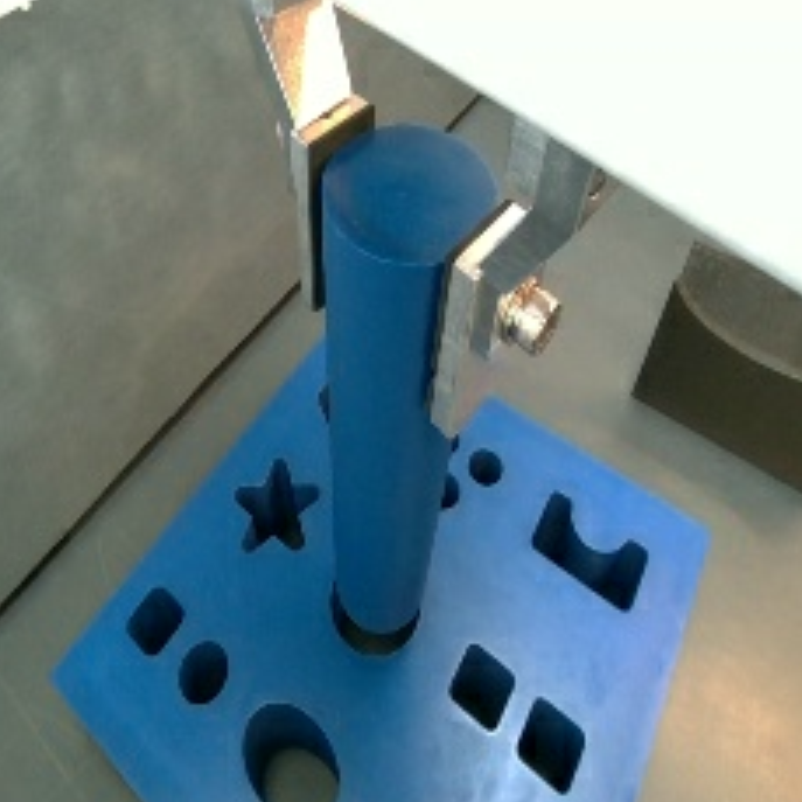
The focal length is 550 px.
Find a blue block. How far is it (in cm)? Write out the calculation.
Pixel: (506, 744)
Edges: (132, 578), (653, 731)
Apparent size = √((653 - 132)² + (731 - 578)²) = 543 px
True size ≈ 24.2 cm
Distance = focal length · true size / apparent size = 550 · 24.2 / 543 = 24.5 cm
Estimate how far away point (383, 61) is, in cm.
50.3
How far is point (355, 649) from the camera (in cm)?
25.0
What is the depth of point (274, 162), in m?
0.444
